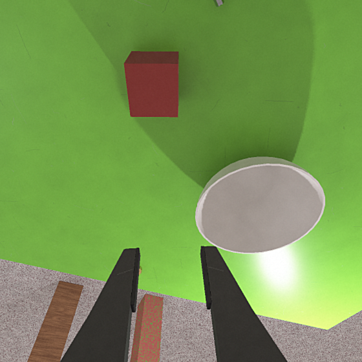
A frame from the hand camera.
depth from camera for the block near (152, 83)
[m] Roughly 0.300 metres.
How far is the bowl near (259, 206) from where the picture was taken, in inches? Looks like 19.0 inches.
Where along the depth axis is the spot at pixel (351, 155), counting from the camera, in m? Roughly 0.420 metres.
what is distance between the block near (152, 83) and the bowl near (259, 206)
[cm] They're about 29.3 centimetres apart.
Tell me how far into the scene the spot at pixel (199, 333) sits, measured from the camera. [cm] Its depth is about 236.0 centimetres.
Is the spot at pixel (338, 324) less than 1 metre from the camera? no
